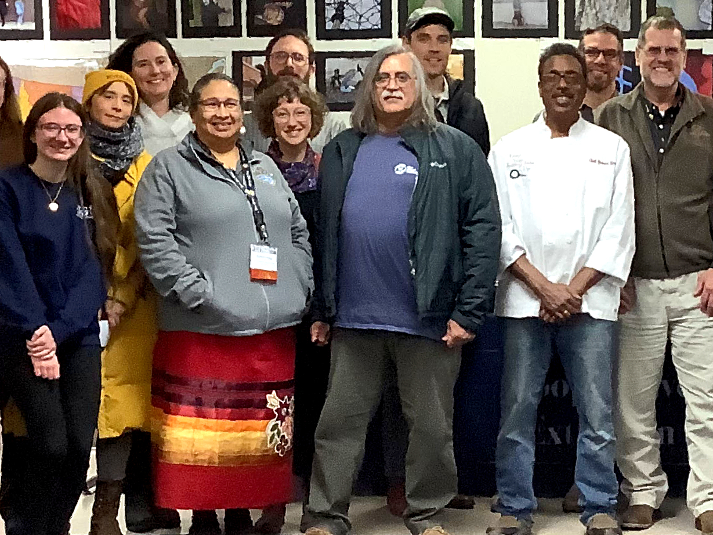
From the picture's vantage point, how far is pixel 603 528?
159 inches

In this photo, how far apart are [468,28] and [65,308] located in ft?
11.9

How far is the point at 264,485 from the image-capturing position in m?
3.97

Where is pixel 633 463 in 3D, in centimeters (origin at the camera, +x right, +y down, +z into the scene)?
(94, 67, 423)

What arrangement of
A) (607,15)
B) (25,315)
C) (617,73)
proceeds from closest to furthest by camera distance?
(25,315) → (617,73) → (607,15)

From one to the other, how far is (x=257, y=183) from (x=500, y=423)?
116cm

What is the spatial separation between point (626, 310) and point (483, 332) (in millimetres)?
566

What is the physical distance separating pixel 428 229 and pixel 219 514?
4.52 feet

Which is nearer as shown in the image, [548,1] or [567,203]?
[567,203]

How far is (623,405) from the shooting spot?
4214 millimetres

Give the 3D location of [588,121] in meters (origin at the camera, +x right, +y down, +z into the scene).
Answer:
(0.78, -0.49, 4.18)

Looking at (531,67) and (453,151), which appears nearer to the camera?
(453,151)

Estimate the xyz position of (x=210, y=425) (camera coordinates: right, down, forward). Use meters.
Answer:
(-0.44, 0.48, 3.88)

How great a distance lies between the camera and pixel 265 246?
152 inches

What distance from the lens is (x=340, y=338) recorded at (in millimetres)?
4015

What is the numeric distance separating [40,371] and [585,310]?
66.4 inches

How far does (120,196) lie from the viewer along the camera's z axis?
3994mm

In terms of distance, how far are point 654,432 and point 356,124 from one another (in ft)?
4.77

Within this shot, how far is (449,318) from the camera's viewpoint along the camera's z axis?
3955 millimetres

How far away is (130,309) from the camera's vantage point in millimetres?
4009

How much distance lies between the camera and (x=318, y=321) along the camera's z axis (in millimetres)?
4024

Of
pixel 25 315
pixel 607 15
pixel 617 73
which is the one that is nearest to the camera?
pixel 25 315
